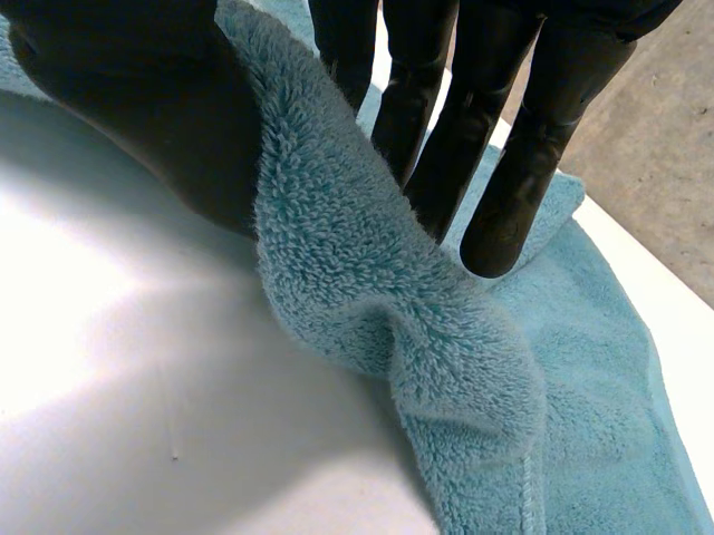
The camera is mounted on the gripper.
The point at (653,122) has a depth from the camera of 54 centimeters.
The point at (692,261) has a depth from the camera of 54 centimeters.
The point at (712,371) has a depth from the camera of 42 centimeters.
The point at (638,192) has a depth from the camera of 56 centimeters.
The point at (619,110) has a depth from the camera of 56 centimeters.
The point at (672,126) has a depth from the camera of 53 centimeters.
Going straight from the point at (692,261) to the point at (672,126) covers 17 centimeters.
